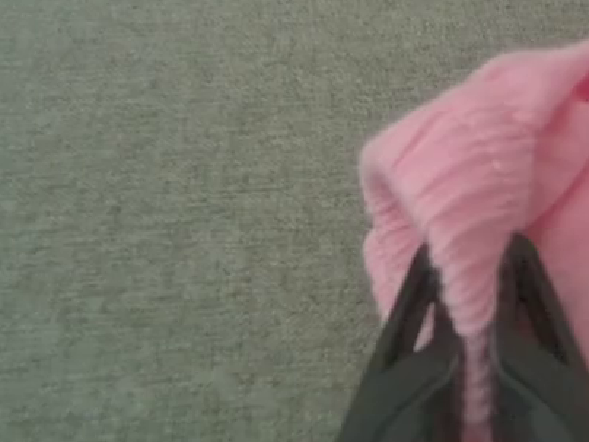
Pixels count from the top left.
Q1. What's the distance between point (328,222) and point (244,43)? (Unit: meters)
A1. Around 0.07 m.

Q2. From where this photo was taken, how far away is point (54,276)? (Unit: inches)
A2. Around 6 in.

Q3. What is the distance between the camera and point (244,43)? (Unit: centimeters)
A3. Around 19 cm.

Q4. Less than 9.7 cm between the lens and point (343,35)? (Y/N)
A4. N.

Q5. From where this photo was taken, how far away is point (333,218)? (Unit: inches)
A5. Around 6 in.

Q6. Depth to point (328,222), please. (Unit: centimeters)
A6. Around 14 cm.

